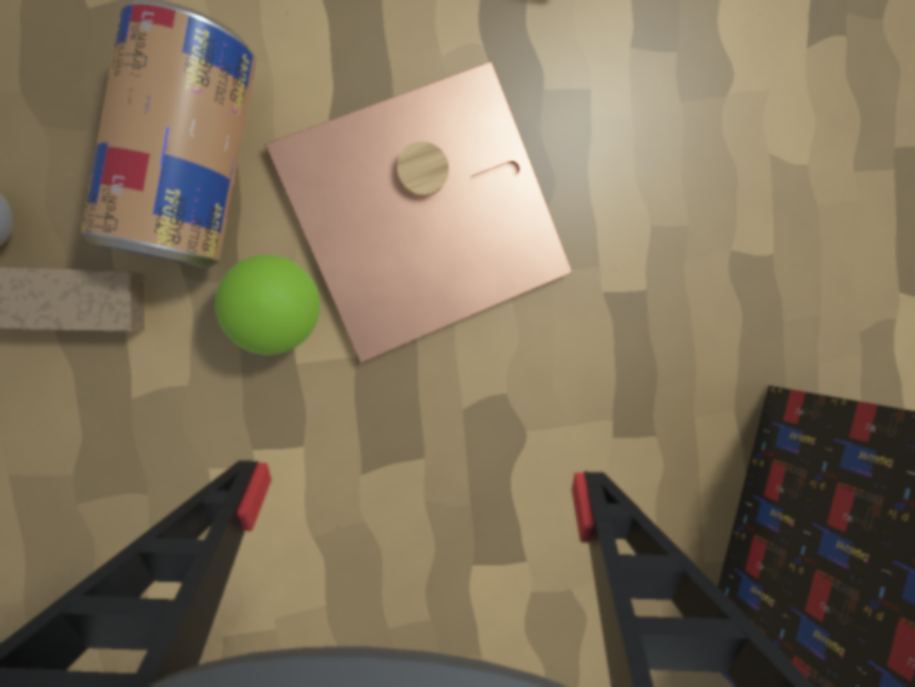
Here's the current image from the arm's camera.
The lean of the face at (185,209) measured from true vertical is 52 deg.
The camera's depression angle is 80 deg.
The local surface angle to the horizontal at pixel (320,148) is 0 deg.
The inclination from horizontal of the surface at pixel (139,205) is 3 deg.
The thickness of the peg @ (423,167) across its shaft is 1.3 in.
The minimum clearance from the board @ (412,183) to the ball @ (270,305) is 0.4 in.
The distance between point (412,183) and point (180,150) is 5.0 in.
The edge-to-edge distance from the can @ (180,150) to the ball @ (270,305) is 0.3 in.
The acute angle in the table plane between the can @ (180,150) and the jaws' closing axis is 80 deg.
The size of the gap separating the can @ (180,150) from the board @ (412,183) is 0.6 in.
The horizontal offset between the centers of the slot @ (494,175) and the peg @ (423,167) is 1.8 in.
